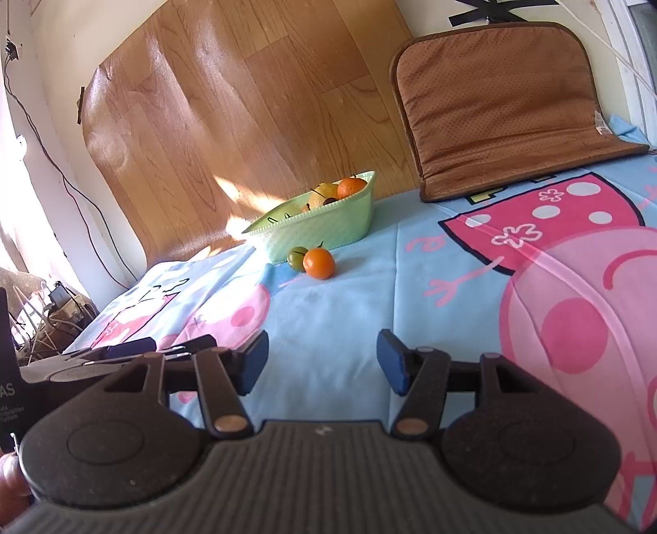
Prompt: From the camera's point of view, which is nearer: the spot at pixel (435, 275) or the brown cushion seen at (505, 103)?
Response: The spot at pixel (435, 275).

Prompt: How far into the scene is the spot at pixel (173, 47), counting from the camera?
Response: Around 44.3 centimeters.

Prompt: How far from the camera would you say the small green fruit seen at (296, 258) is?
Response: Around 32.7 centimeters.

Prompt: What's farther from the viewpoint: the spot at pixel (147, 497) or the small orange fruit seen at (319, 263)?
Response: The small orange fruit seen at (319, 263).

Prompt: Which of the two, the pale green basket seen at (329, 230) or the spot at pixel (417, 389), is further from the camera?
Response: The pale green basket seen at (329, 230).

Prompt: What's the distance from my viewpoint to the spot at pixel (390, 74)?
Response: Around 41.0 centimeters.

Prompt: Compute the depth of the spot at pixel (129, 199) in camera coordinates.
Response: Around 66.4 centimeters.

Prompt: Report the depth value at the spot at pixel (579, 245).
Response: Around 16.4 centimeters.

